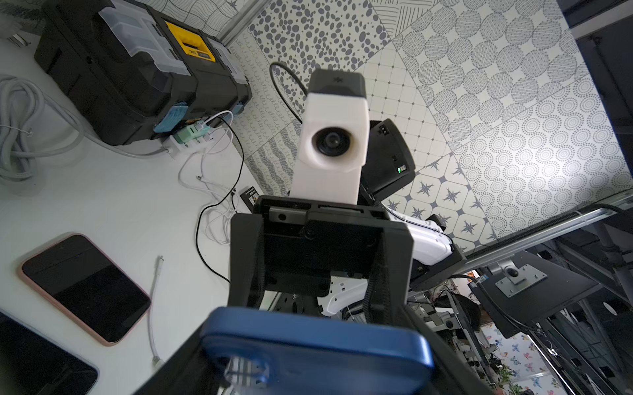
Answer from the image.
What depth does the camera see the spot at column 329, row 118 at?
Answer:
10.8 cm
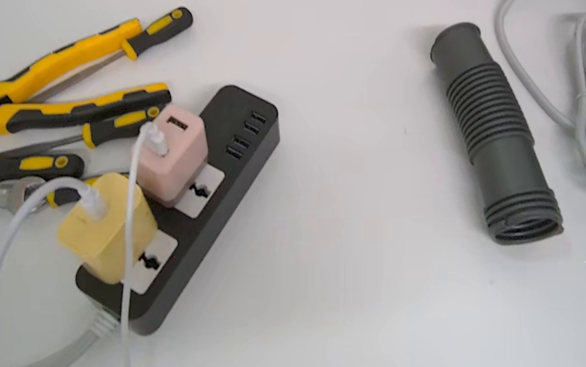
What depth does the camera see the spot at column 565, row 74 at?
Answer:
40.1 cm
